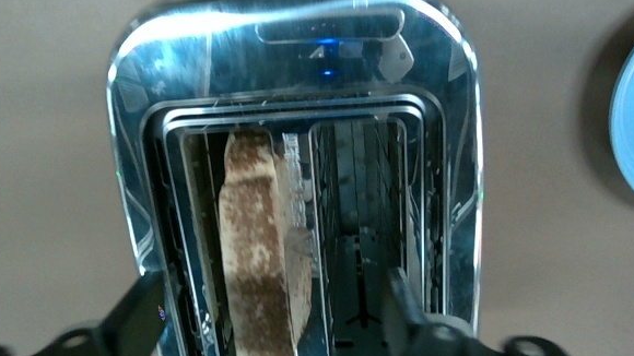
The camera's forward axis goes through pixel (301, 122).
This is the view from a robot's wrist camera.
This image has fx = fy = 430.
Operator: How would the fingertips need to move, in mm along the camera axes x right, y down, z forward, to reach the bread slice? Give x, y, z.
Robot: [0, -3, -27]
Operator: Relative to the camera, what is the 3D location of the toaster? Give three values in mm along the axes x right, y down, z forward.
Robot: [16, -21, 155]
